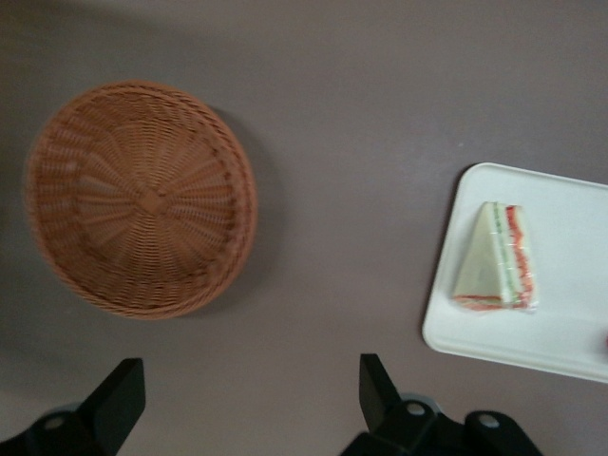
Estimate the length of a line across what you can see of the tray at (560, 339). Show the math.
Real size ≈ 26.6 cm
Edges: (513, 364), (549, 174)
Size in pixels = sqrt((549 - 513)^2 + (364 - 174)^2) = 193 px
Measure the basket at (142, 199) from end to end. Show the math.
Real size ≈ 28.8 cm
Edges: (75, 100), (209, 301)
Size in pixels = sqrt((209 - 75)^2 + (301 - 100)^2) = 242 px
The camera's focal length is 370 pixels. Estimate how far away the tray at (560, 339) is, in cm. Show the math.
Distance from the camera = focal length * real size / size in pixels = 370 * 26.6 / 193 = 51.0 cm
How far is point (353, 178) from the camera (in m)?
0.490
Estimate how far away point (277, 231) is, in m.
0.504
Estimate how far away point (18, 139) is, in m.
0.496
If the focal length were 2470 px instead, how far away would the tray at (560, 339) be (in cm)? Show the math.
Distance from the camera = focal length * real size / size in pixels = 2470 * 26.6 / 193 = 340.4 cm
